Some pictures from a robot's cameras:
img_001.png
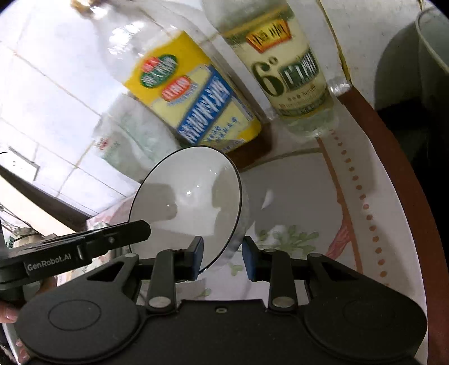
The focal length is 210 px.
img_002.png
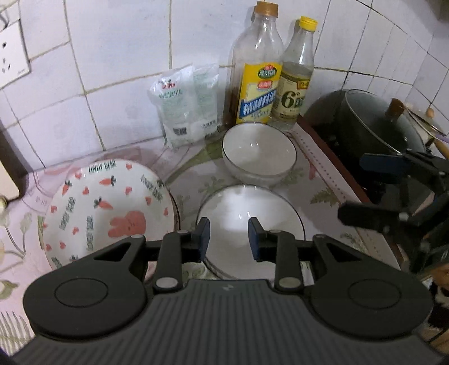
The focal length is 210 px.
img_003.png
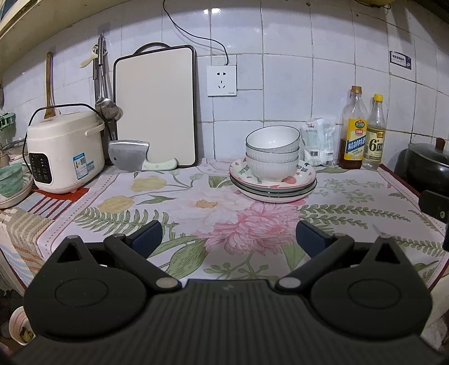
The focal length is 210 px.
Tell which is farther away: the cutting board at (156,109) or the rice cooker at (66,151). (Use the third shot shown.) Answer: the cutting board
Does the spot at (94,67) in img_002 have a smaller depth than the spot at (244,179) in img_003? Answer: yes
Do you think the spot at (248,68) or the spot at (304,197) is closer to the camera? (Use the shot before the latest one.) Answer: the spot at (248,68)
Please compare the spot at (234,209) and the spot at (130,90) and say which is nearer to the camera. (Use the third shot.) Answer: the spot at (234,209)
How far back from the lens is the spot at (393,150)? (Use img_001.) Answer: 137mm
